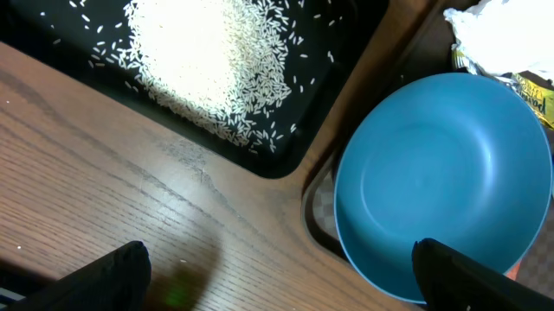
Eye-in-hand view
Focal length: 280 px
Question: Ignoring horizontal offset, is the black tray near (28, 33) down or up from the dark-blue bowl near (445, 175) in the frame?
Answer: up

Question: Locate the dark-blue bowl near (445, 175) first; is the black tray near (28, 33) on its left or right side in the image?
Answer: left

